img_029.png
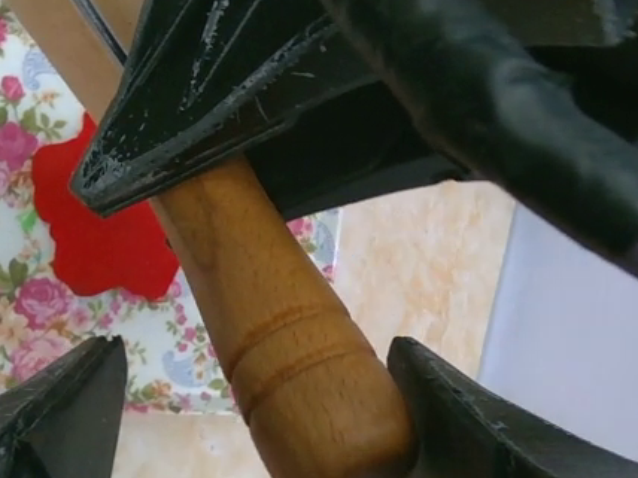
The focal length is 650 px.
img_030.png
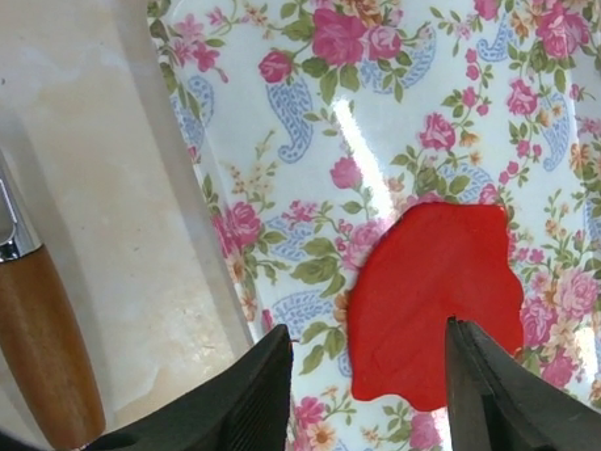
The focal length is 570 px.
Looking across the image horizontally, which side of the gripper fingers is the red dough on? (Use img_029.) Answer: Left.
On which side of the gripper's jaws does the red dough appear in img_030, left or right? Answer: Right.
